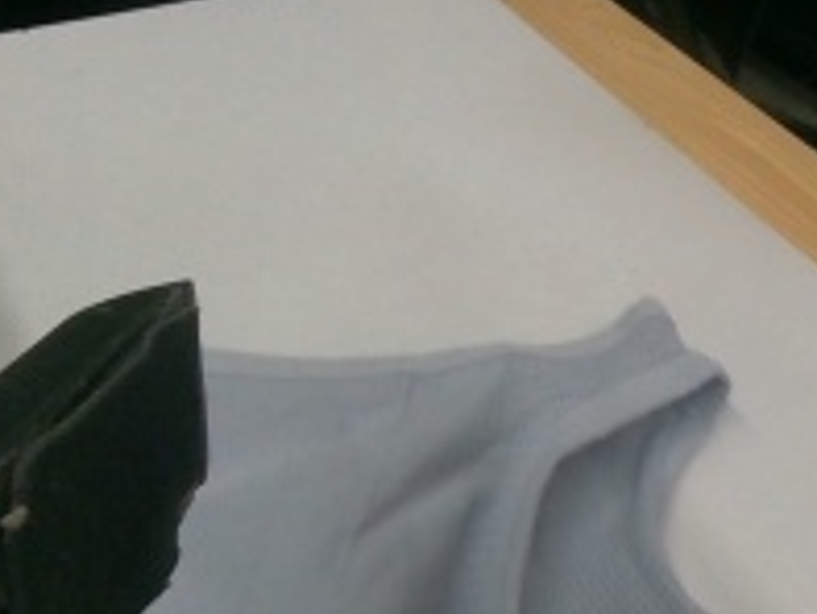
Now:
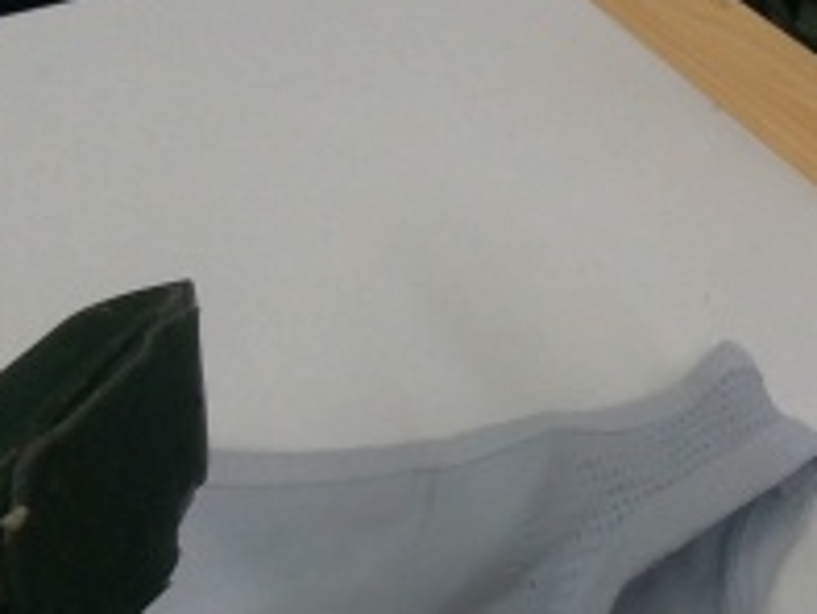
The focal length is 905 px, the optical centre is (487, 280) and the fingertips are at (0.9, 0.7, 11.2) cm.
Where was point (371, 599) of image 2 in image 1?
[364, 458]
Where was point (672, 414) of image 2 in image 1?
[602, 347]
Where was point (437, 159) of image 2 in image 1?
[415, 157]
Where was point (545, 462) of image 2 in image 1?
[500, 375]
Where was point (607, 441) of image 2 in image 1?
[550, 363]
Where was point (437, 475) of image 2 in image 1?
[415, 378]
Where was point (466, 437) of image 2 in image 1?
[437, 355]
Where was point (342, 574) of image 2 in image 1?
[342, 441]
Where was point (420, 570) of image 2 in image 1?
[402, 441]
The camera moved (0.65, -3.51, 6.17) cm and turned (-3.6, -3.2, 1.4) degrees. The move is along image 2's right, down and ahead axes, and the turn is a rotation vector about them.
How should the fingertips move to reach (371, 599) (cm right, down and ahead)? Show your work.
Match in image 1: (364, 458)
Lens distortion: small
With the camera's turn undone = (364, 458) rotated by (3.6, 3.2, -1.4) degrees = (420, 401)
Disparity in y = 401 - 599 = -198 px
Pixels from centre = 401 - 280 = 121 px
Depth = (focal length · move down - pixels from centre · move ahead) / disparity = (905 · (-3.51) - 121 · 6.17) / (-198) = (-3176.55 - 746.57) / (-198) = -3923.12 / (-198) = 19.8 cm
Right of the camera = (x - centre x) · depth / focal length = (371 - 487) · 19.8 / 905 = -2.5 cm
Down from the camera = (y - centre y) · depth / focal length = (599 - 280) · 19.8 / 905 = 7.0 cm
From the fingertips = (right, down, depth) - fingertips = (-2.5, 7.0, 19.8) - (0.9, 0.7, 11.2) = (-3.4, 6.3, 8.6) cm
Between the fingers? no
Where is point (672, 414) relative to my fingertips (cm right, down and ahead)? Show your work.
Match in image 1: (602, 347)
Lens distortion: small
With the camera's turn undone = (602, 347) rotated by (3.6, 3.2, -1.4) degrees = (654, 287)
Disparity in y = 287 - 414 = -127 px
Pixels from centre = 287 - 280 = 7 px
Depth = (focal length · move down - pixels from centre · move ahead) / disparity = (905 · (-3.51) - 7 · 6.17) / (-127) = (-3176.55 - 43.19) / (-127) = -3219.74 / (-127) = 25.4 cm
Right of the camera = (x - centre x) · depth / focal length = (672 - 487) · 25.4 / 905 = 5.2 cm
Down from the camera = (y - centre y) · depth / focal length = (414 - 280) · 25.4 / 905 = 3.8 cm
From the fingertips = (right, down, depth) - fingertips = (5.2, 3.8, 25.4) - (0.9, 0.7, 11.2) = (4.3, 3.1, 14.2) cm
Between the fingers? no
